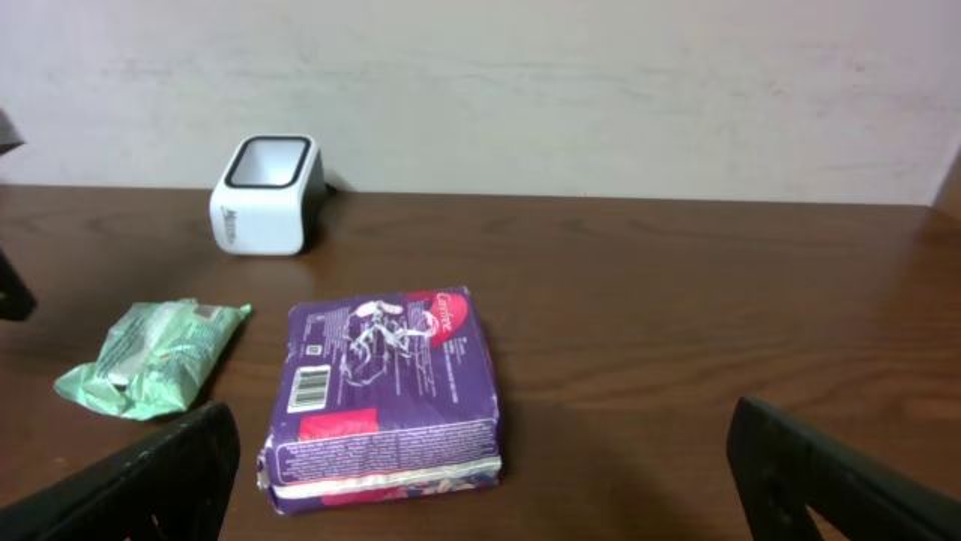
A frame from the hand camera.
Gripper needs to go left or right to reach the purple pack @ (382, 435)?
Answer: Looks like left.
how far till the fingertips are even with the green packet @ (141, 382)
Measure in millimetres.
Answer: Estimated 157 millimetres.
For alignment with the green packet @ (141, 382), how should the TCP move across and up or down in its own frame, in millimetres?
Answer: It's 198 millimetres left and 108 millimetres down.
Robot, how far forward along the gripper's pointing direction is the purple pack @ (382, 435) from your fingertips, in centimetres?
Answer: Roughly 9.8 centimetres ahead of the tips.
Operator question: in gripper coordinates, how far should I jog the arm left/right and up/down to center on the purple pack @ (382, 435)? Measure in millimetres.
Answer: Shift 43 millimetres left and 90 millimetres down.
